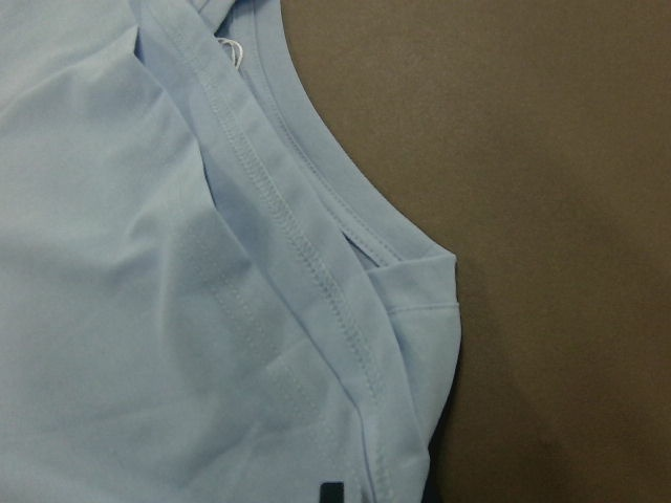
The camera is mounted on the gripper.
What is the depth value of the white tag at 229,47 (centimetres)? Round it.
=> 24
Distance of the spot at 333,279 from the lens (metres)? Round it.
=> 0.19
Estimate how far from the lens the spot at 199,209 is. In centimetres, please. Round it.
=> 20
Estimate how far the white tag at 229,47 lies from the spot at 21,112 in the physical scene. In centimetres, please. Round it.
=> 12
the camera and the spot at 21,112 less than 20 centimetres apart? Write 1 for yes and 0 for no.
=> 0
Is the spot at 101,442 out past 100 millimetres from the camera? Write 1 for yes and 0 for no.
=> 1
